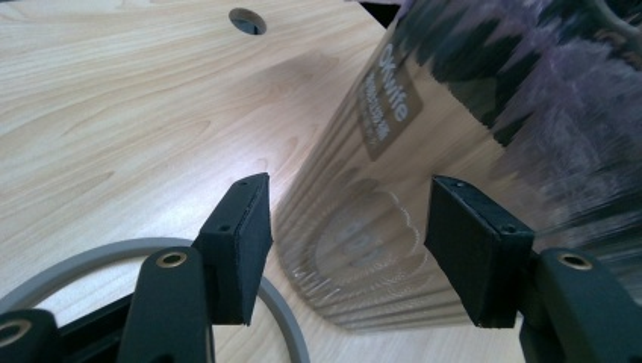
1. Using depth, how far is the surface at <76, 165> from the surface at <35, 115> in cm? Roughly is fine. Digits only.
5
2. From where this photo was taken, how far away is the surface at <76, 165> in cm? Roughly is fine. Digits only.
25
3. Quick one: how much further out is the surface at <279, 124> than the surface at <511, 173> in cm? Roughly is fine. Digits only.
26
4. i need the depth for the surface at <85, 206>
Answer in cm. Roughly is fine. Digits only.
24
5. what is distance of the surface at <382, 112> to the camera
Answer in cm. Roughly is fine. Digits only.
15
